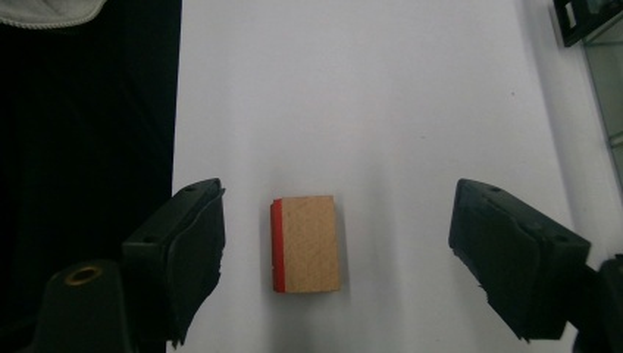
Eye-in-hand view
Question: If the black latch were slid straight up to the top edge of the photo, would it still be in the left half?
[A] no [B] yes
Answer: [A] no

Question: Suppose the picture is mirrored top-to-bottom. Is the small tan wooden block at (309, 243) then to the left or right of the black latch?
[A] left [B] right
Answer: [A] left

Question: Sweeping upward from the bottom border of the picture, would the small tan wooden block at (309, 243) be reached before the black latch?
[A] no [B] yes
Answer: [B] yes

